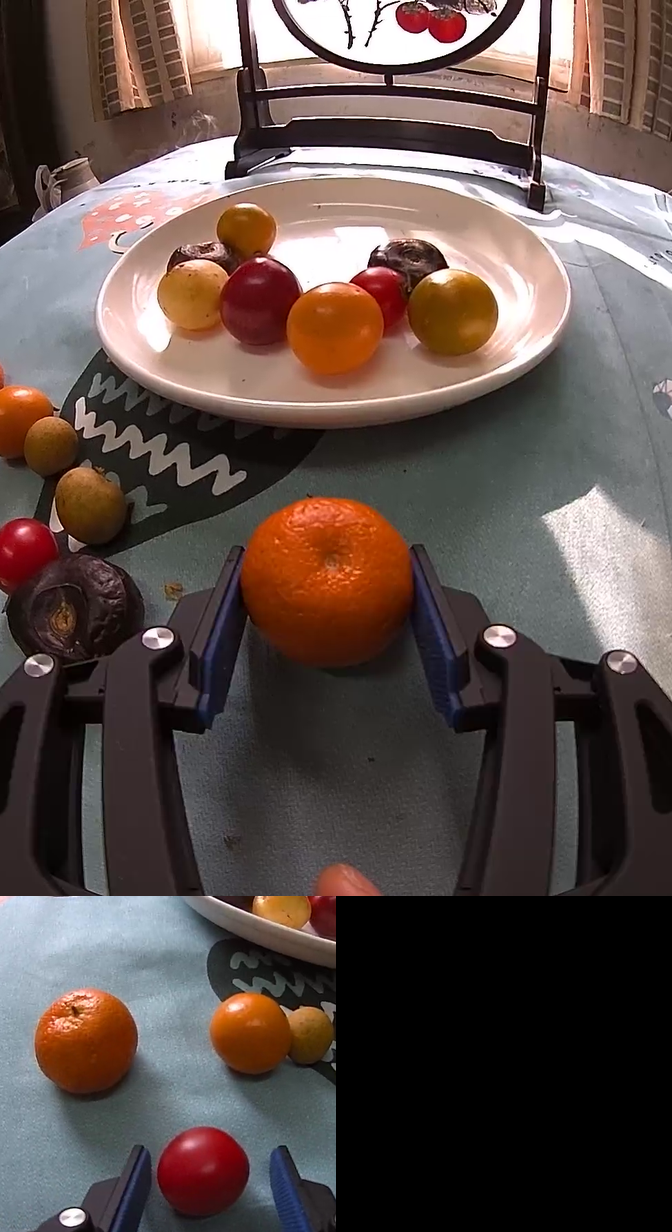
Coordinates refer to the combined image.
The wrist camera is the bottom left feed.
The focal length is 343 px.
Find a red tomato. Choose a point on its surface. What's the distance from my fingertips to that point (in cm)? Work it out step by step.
Where the fingertips would meet: pixel (208, 1155), depth ~ 13.1 cm
Red tomato: pixel (202, 1170), depth ~ 10.2 cm
Forward = object depth - fingertip depth = 10.2 - 13.1 = -2.9 cm
Right of the fingertips ~ -0.2 cm
Down from the fingertips ~ -0.2 cm
Straight-line distance = sqrt(forward**2 + right**2 + down**2) = sqrt((-2.9)**2 + (-0.2)**2 + (-0.2)**2) = 2.9 cm
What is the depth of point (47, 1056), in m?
0.122
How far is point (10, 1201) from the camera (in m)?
0.107
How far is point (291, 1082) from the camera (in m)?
0.155
